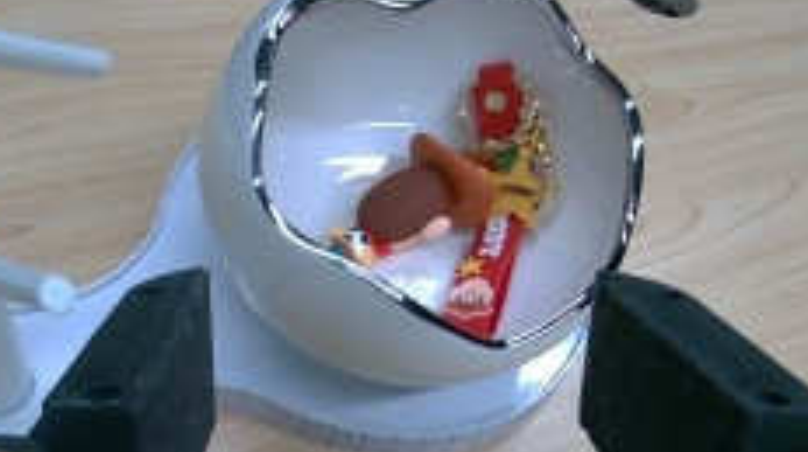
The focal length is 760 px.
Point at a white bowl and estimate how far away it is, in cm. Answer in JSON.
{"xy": [362, 50], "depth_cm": 25.9}
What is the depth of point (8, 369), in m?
0.21
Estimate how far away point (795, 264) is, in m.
0.34
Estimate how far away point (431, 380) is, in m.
0.21
